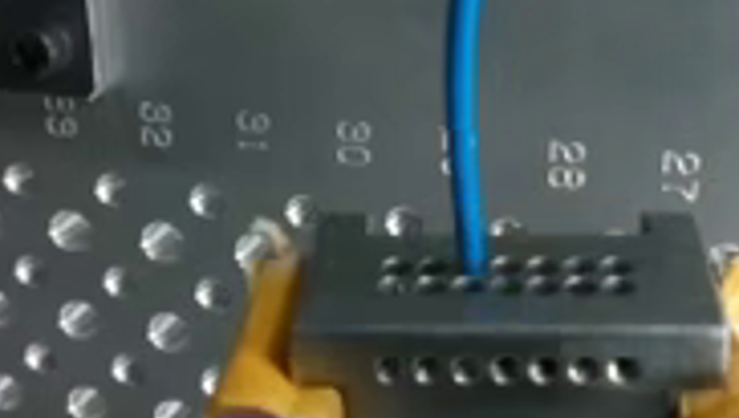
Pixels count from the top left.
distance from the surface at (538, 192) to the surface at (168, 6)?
3.0 inches

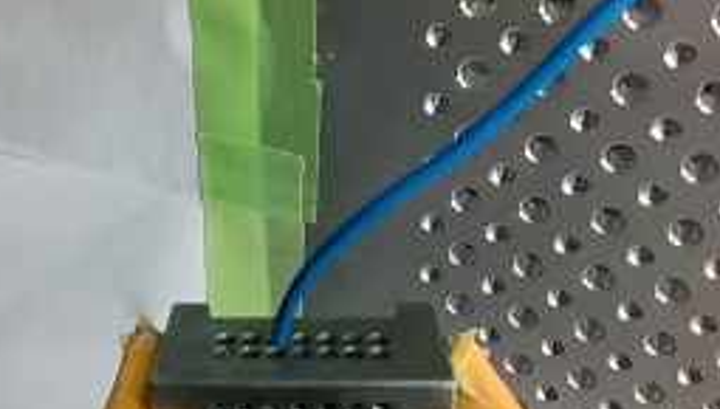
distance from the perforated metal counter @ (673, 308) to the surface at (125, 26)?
7.5 inches

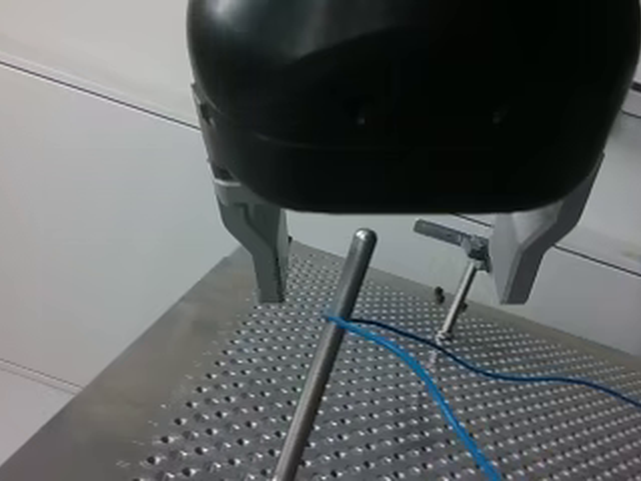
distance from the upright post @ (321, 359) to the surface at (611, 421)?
15.2 inches

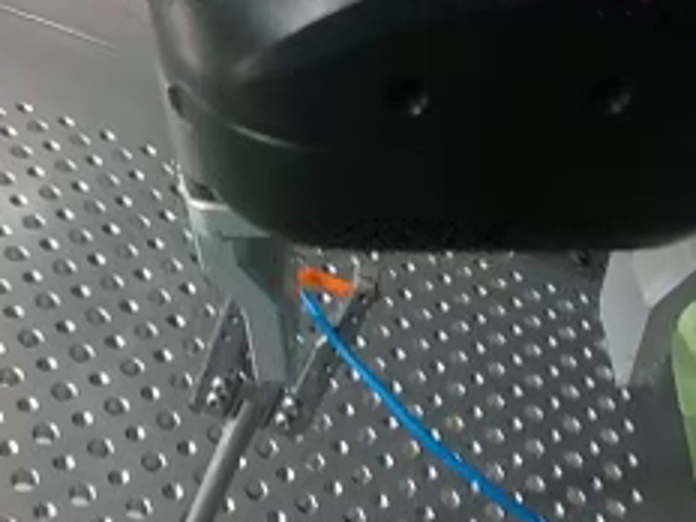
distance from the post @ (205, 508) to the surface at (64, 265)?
6.3 inches

